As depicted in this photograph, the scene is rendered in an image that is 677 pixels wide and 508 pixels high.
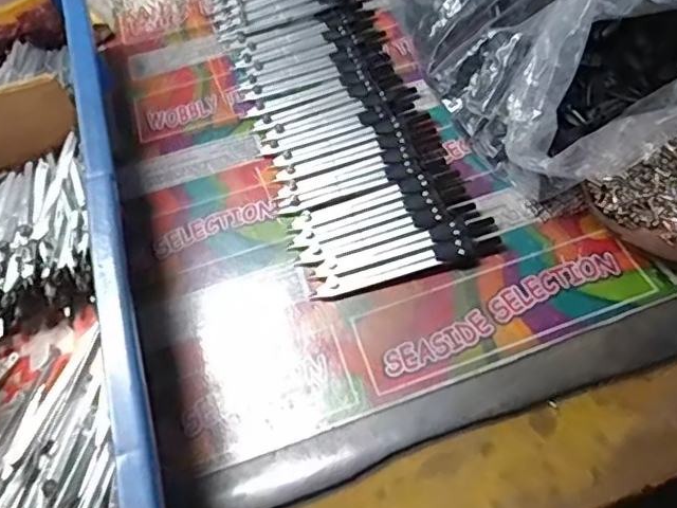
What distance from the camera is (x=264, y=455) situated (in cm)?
32.2

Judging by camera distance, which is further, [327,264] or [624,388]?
[327,264]

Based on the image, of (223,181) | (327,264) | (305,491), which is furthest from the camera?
(223,181)

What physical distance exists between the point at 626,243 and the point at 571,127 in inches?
3.73

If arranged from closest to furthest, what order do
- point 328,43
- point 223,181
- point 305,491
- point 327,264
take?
point 305,491 < point 327,264 < point 223,181 < point 328,43

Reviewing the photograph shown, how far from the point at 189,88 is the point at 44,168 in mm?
127

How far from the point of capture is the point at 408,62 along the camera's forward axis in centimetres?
45.6

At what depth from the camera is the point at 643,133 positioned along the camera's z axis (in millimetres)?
359

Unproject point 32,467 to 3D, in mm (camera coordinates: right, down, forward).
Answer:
(-148, 102, 311)

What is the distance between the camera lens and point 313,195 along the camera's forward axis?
15.48 inches

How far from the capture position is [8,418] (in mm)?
331

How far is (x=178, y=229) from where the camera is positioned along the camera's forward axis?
396mm

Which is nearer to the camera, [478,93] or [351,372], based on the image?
[351,372]

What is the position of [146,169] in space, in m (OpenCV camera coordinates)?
(-0.134, -0.060, 0.425)

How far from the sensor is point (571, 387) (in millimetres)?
319

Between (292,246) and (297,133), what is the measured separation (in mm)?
91

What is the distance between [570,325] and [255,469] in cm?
18.4

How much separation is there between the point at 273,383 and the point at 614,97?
0.29m

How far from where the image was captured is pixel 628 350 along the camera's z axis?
1.058 ft

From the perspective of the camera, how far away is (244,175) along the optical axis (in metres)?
0.41

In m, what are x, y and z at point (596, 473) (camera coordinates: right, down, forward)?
(0.125, 0.105, 0.299)

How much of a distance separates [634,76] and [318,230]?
24.6 cm
